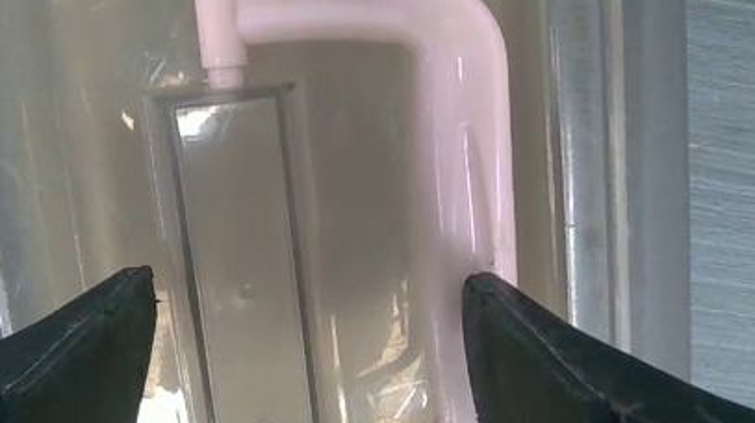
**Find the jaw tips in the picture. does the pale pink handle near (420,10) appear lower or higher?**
Higher

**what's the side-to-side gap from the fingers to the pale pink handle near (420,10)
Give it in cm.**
Right: 2.1 cm

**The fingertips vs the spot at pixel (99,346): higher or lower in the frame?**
Higher

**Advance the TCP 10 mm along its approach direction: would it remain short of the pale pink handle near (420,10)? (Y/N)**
Y

